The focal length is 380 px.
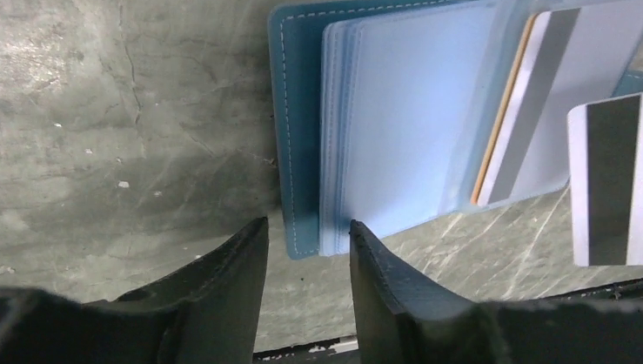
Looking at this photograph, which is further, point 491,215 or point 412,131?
point 491,215

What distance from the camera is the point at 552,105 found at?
15.0 centimetres

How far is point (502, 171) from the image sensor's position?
16.5 centimetres

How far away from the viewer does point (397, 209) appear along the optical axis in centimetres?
15.8

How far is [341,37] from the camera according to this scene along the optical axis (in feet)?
0.333

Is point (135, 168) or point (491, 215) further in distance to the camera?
point (491, 215)

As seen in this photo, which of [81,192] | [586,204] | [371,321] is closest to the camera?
[371,321]

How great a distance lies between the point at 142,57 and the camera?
0.334ft

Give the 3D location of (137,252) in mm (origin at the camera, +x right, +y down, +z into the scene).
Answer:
(-69, 26, 141)

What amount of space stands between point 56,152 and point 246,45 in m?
0.064

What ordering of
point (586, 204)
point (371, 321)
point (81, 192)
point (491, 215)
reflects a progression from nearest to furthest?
point (371, 321) < point (81, 192) < point (586, 204) < point (491, 215)

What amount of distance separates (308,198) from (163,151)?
5.3cm

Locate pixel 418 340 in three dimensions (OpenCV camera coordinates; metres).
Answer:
(0.012, 0.020, 0.046)

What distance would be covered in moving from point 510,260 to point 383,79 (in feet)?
0.618

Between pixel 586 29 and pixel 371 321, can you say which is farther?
pixel 586 29

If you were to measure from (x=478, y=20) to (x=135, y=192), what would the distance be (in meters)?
0.124

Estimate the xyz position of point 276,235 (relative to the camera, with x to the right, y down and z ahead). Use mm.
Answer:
(-19, 23, 160)

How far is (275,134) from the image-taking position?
0.427 feet

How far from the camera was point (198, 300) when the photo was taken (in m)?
0.070

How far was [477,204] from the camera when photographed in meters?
0.177

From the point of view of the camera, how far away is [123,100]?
107 millimetres

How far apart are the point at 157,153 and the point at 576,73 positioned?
0.157 meters
